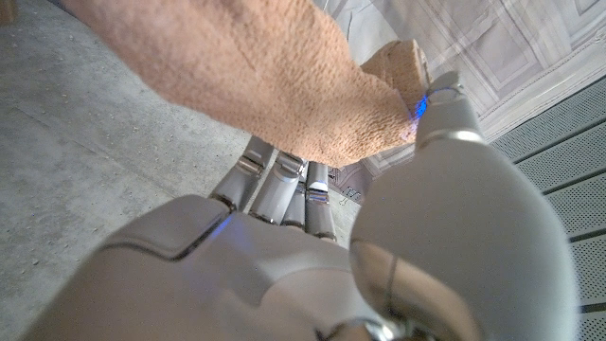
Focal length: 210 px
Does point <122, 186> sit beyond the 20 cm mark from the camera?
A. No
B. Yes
B

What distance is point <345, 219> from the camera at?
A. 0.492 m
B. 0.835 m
B

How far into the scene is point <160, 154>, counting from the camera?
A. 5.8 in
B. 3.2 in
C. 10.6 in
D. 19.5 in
D

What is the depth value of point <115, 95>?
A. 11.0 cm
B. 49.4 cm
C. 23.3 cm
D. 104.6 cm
B

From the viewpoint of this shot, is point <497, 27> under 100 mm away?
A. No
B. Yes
A

